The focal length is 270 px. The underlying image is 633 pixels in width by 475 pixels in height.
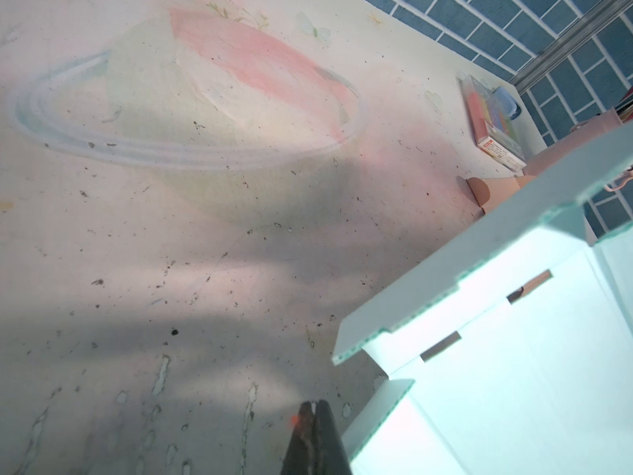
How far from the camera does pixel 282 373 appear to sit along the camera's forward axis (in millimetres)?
148

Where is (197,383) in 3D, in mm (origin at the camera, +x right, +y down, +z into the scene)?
(-60, 69, 127)

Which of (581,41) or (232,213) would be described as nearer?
(232,213)

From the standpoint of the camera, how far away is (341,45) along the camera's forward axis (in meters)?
0.336

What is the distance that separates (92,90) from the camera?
6.55 inches

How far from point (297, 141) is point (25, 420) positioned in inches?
8.61

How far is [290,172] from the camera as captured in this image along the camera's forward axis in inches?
8.44

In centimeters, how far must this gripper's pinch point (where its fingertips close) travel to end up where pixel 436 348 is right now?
6.9

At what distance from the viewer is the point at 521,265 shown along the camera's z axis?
0.114m

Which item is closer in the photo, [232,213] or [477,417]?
[477,417]

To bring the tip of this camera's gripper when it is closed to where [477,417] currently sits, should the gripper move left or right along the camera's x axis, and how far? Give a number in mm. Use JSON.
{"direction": "right", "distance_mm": 84}

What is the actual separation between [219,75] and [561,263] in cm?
24.7

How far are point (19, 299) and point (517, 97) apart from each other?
859 mm

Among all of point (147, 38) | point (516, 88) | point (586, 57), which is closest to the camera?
point (147, 38)

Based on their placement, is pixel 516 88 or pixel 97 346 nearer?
pixel 97 346

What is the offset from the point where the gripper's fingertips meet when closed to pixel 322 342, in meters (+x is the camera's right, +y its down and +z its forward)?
(0.006, 0.006, 0.078)

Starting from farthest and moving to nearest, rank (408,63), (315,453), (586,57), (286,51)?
(586,57), (408,63), (286,51), (315,453)

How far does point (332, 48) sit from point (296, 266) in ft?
0.861

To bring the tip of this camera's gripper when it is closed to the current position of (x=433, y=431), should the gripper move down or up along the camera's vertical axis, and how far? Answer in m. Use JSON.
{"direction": "down", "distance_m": 0.036}

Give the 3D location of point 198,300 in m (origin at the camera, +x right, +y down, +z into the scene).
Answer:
(-0.065, 0.033, 0.144)

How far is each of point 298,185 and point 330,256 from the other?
0.191 ft

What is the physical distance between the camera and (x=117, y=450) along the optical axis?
0.105m

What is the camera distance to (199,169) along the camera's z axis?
0.582 ft

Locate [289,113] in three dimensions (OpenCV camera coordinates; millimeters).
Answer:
(-25, -100, 242)

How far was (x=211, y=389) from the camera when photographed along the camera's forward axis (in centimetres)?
12.9

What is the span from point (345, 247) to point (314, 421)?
141 mm

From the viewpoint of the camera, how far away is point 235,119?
210 mm
